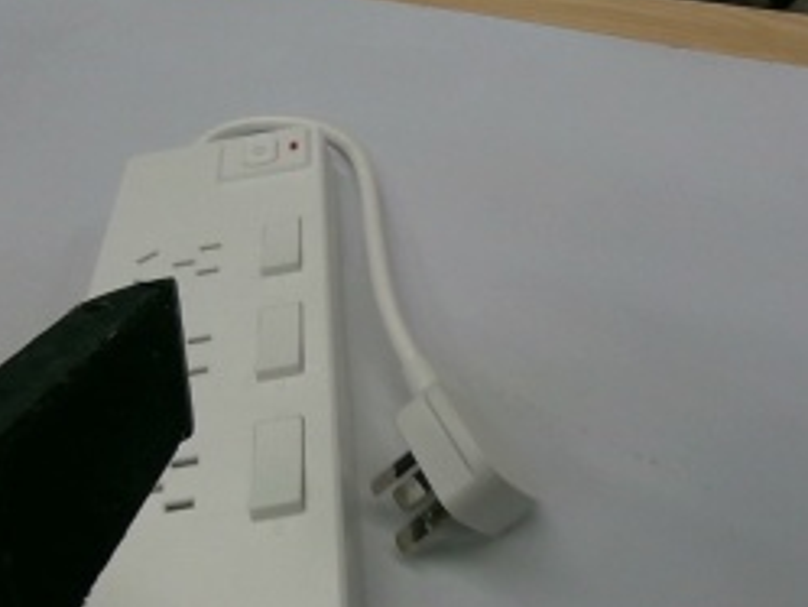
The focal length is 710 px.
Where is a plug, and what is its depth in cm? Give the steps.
Location: (446, 485)
Endpoints: (400, 415), (467, 526)
Apparent span = √((467 - 400)² + (526 - 415)²) = 130 px
Actual span ≈ 3.3 cm
Distance from the camera = focal length × actual span / apparent span = 710 × 3.3 / 130 = 18.0 cm
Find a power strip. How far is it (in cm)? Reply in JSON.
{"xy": [228, 572], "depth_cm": 16.9}
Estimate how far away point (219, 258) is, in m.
0.251
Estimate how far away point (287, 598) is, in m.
0.163
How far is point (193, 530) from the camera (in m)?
0.178
